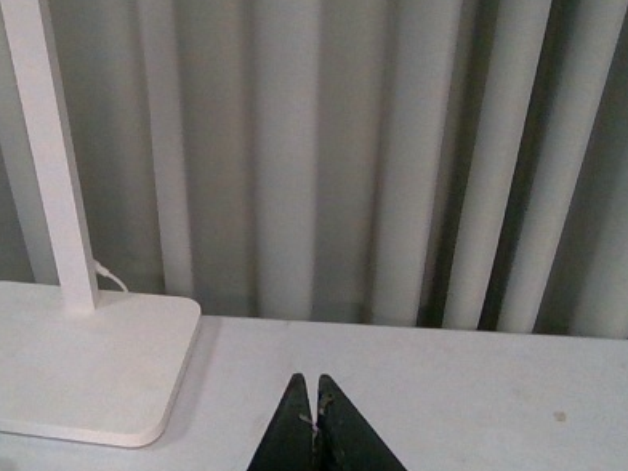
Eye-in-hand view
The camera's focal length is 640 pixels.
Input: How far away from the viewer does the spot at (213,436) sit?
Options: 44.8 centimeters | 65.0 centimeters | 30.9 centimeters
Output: 44.8 centimeters
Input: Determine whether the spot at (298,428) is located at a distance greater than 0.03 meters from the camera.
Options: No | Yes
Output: Yes
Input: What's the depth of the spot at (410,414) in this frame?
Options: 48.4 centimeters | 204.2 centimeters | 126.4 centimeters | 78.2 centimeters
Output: 48.4 centimeters
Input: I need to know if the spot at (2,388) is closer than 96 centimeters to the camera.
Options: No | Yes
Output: Yes
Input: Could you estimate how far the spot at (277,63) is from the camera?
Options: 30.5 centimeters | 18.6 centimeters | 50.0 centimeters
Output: 50.0 centimeters
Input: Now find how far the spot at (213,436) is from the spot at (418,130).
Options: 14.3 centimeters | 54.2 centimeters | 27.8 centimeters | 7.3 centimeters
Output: 27.8 centimeters
